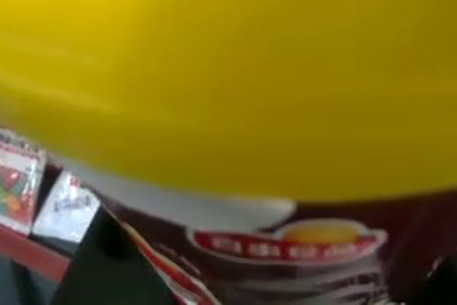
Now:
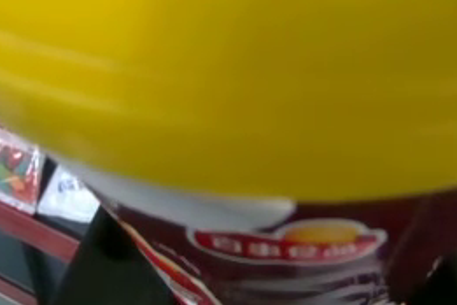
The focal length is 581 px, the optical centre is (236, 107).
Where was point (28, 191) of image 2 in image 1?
[24, 212]
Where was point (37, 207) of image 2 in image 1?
[32, 228]
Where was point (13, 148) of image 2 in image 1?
[9, 168]
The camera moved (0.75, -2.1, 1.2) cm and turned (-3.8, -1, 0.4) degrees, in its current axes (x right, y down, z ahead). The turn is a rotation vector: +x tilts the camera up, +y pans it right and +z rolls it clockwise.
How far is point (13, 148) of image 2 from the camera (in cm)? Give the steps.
Match in image 1: (9, 168)
Lens distortion: small
Without the rotation = (9, 168) rotated by (3.8, 1, -0.4) degrees = (22, 131)
Parallax in y = 131 - 148 = -17 px
Pixels from centre = 131 - 107 = 24 px
Depth = (focal length * move down - pixels from centre * move ahead) / parallax = (581 * (-2.1) - 24 * 1.2) / (-17) = (-1220.1 - 28.8) / (-17) = -1248.9 / (-17) = 73.5 cm
